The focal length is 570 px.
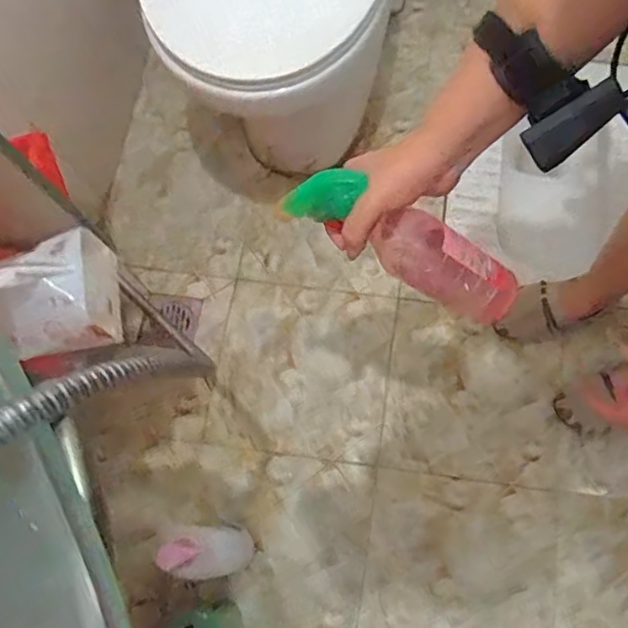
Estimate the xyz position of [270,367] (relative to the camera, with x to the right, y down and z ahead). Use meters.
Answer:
(-0.072, 0.095, 1.016)

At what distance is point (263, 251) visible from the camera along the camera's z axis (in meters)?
1.108

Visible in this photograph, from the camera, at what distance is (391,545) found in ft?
2.990

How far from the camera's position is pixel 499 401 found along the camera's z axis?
3.146 feet

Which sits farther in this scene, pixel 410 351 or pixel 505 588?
pixel 410 351

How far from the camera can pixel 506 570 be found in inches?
34.22

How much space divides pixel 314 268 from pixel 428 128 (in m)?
0.667

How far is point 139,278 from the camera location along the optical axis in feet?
3.653

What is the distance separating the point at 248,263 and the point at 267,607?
1.934ft

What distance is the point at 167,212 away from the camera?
1.173m

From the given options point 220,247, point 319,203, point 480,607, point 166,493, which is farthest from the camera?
point 220,247

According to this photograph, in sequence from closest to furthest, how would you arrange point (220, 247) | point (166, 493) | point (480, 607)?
point (480, 607) < point (166, 493) < point (220, 247)

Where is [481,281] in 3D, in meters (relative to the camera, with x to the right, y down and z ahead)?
(0.153, -0.029, 0.508)

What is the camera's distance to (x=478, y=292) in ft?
1.679

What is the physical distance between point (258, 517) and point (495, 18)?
800mm

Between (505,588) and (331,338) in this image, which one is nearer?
(505,588)

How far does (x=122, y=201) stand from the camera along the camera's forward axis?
1.195 m

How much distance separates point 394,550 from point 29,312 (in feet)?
2.187

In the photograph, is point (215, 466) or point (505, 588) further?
point (215, 466)

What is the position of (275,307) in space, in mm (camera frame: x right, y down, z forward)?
(-65, -10, 1063)

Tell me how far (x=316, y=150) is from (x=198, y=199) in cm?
25.8

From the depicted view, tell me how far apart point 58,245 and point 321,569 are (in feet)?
2.149

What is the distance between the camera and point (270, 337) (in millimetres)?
1041
